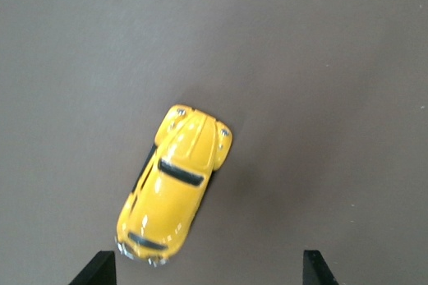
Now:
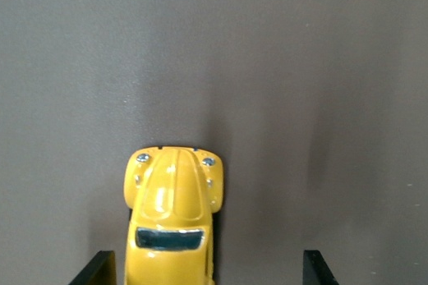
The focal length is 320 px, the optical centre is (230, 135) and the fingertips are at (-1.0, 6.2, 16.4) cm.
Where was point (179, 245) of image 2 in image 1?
[185, 180]
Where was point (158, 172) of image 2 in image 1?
[188, 127]
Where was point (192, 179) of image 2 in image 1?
[210, 140]
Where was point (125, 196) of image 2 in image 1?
[156, 136]
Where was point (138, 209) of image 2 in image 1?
[164, 147]
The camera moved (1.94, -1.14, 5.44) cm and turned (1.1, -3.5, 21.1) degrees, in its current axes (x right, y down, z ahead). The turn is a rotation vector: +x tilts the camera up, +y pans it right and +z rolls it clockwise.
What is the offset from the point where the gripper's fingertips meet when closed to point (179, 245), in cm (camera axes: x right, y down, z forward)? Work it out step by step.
In image 1: (185, 180)
Lens distortion: small
Without the rotation = (185, 180) rotated by (-1.1, 3.5, -21.1) degrees = (224, 196)
Parallax in y = 196 - 245 = -49 px
Pixels from centre = 196 - 135 = 61 px
Depth = (focal length * move down - pixels from centre * move ahead) / parallax = (320 * (-1.14) - 61 * 5.44) / (-49) = (-364.8 - 331.84) / (-49) = -696.64 / (-49) = 14.2 cm
Right of the camera = (x - centre x) * depth / focal length = (179 - 230) * 14.2 / 320 = -2.3 cm
Down from the camera = (y - centre y) * depth / focal length = (245 - 135) * 14.2 / 320 = 4.9 cm
Offset = (right, down, depth) - fingertips = (-2.3, 4.9, 14.2) - (-1.0, 6.2, 16.4) = (-1.3, -1.3, -2.2) cm
Between the fingers? maybe
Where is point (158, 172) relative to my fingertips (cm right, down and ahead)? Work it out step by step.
In image 1: (188, 127)
Lens distortion: small
Without the rotation = (188, 127) rotated by (-1.1, 3.5, -21.1) degrees = (208, 145)
Parallax in x = 208 - 158 = 50 px
Pixels from centre = 208 - 230 = -22 px
Depth = (focal length * move right - pixels from centre * move ahead) / parallax = (320 * 1.94 - (-22) * 5.44) / 50 = (620.8 - (-119.68)) / 50 = 740.48 / 50 = 14.8 cm
Right of the camera = (x - centre x) * depth / focal length = (158 - 230) * 14.8 / 320 = -3.3 cm
Down from the camera = (y - centre y) * depth / focal length = (172 - 135) * 14.8 / 320 = 1.7 cm
Offset = (right, down, depth) - fingertips = (-3.3, 1.7, 14.8) - (-1.0, 6.2, 16.4) = (-2.3, -4.5, -1.6) cm
Between the fingers? no
